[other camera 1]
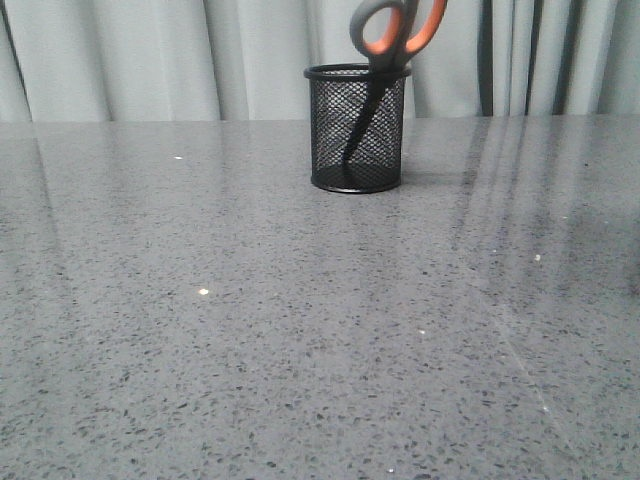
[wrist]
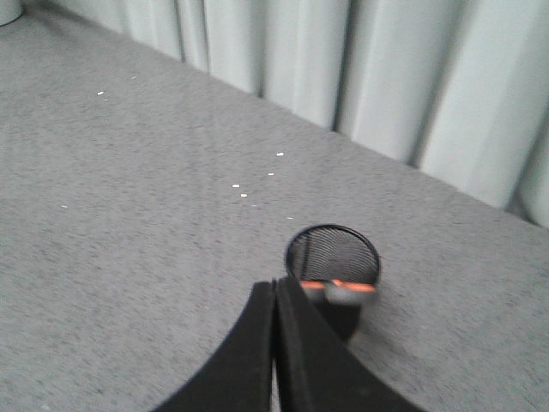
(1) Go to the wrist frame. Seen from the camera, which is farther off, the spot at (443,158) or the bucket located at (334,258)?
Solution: the spot at (443,158)
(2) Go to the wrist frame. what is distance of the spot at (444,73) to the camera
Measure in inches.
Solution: about 21.7 inches
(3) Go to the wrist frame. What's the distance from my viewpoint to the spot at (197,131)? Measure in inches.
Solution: about 26.2 inches
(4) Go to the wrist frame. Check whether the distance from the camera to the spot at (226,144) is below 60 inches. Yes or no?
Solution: yes
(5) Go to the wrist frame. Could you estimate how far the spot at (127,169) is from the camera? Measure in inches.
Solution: about 23.5 inches
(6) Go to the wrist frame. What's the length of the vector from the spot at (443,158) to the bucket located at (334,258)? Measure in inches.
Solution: about 11.3 inches
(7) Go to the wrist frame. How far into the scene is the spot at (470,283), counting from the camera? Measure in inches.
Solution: about 19.1 inches
